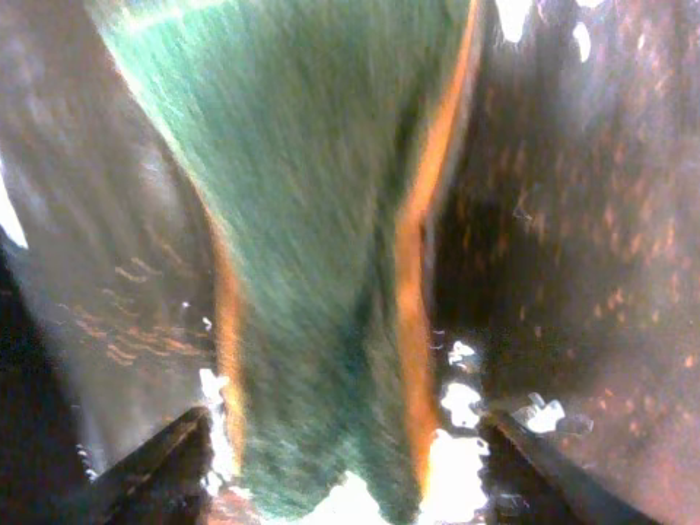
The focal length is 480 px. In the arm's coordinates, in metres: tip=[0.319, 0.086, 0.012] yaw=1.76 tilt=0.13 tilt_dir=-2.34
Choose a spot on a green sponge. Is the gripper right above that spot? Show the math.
Green sponge: pixel (318, 292)
Going straight down, the gripper lands at: (348, 392)
Offset right in the image ≈ -0.007 m
Offset up in the image ≈ 0.024 m
Image right, in the arm's axes = (cos(yaw), sin(yaw)) = (cos(1.76), sin(1.76)) = (-0.188, 0.982)
Image up, in the arm's axes = (-sin(yaw), cos(yaw)) = (-0.982, -0.188)
Move = offset right * image right + offset up * image up = -0.007 * (-0.188, 0.982) + 0.024 * (-0.982, -0.188) = (-0.022, -0.011) m
Target = tip + move = (0.319, 0.086) + (-0.022, -0.011) = (0.297, 0.075) m
Length of the move = sqrt((-0.022)^2 + (-0.011)^2) = 0.025 m
Lined up (within 0.02 m)? 0.025 >= 0.02, so no
